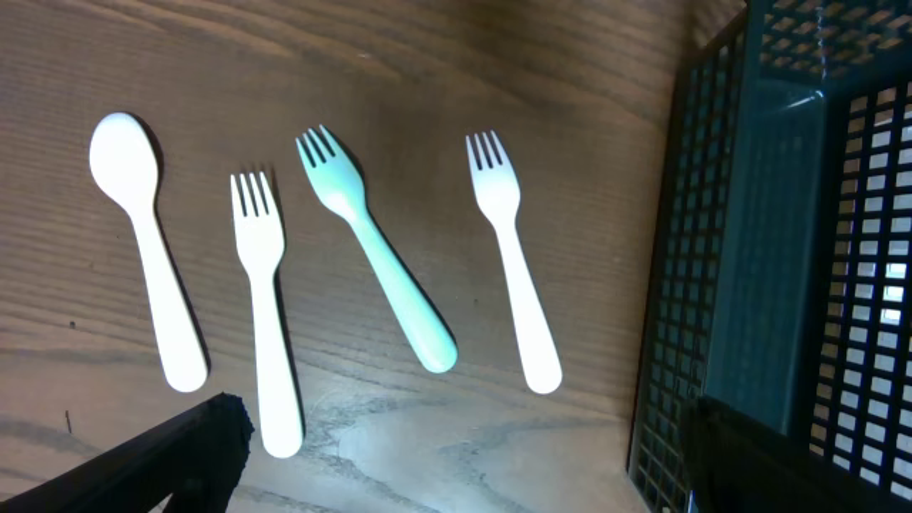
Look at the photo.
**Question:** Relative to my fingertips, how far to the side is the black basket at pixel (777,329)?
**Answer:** Right by 7.9 inches

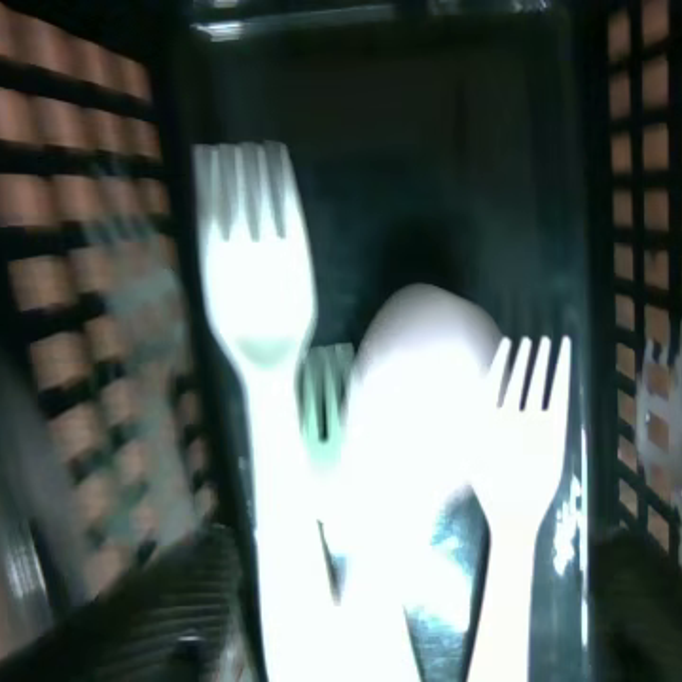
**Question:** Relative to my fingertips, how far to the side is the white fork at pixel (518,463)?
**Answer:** Right by 1.2 inches

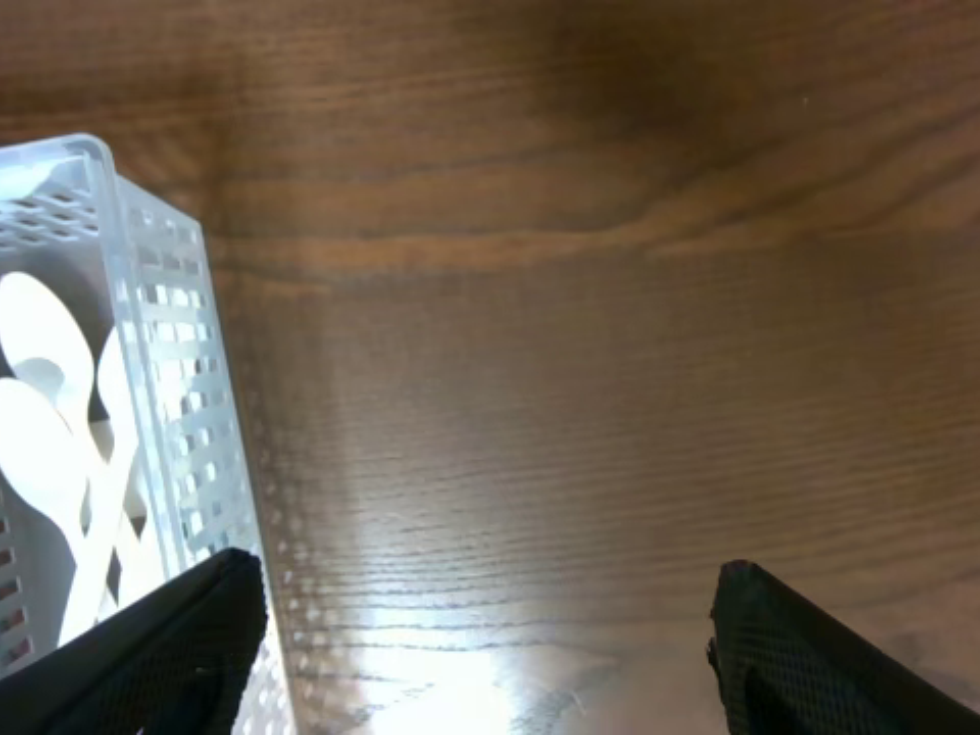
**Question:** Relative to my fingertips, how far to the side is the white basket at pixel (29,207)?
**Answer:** Left by 6.4 inches

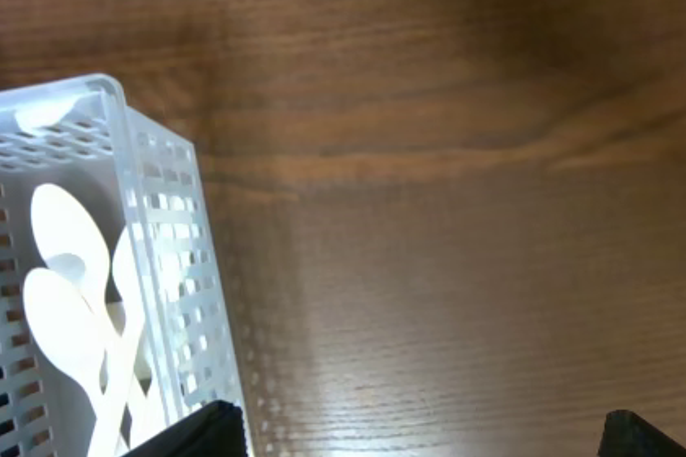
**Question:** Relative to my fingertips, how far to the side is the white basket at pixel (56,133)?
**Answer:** Left by 6.4 inches

